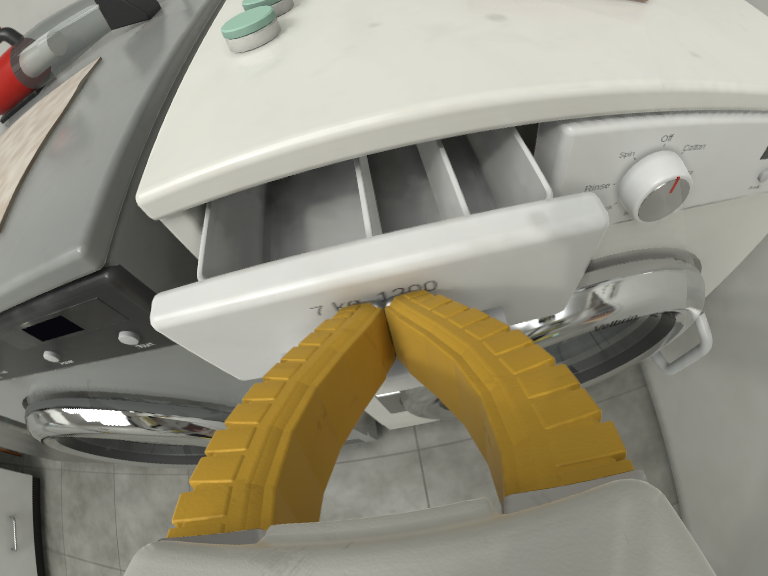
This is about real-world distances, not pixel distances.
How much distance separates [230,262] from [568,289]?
18.8 centimetres

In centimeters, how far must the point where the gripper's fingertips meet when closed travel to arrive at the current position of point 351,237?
11.0

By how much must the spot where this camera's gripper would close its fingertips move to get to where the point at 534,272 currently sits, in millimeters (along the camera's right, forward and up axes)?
(66, -2, 24)

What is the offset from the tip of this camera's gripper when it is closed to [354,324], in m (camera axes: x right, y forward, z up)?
(-0.014, -0.025, 0.004)

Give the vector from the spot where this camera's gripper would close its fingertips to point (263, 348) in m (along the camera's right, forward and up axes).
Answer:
(-0.065, 0.023, -0.014)

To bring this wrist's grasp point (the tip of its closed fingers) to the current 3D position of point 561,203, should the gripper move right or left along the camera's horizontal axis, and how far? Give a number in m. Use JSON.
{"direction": "right", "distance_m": 0.071}

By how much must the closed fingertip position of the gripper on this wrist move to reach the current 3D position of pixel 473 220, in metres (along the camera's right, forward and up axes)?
(0.033, -0.019, 0.044)

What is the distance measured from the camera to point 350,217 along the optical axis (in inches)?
10.61

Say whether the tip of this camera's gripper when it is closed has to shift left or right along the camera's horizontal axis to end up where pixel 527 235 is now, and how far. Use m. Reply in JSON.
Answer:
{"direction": "right", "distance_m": 0.053}

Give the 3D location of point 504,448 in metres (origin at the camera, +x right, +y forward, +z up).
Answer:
(0.024, 0.069, -0.032)

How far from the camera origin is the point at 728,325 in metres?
0.50

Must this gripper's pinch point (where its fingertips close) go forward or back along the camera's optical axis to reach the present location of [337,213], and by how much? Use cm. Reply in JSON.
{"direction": "forward", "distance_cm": 10.6}

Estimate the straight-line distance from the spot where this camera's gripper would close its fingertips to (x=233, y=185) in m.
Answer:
0.10

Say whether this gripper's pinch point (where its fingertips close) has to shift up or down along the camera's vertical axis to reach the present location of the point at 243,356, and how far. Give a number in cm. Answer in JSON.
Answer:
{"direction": "down", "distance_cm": 2.0}

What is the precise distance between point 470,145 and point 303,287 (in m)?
0.20

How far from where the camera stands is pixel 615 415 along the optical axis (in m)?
0.81

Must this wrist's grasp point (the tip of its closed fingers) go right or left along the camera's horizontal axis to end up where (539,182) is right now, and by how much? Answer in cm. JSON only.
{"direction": "right", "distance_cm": 7.1}

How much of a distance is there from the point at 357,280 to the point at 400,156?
0.576 feet

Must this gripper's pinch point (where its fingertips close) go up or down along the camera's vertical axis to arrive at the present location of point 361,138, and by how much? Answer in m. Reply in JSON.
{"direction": "up", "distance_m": 0.082}

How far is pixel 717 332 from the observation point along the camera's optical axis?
0.53 metres
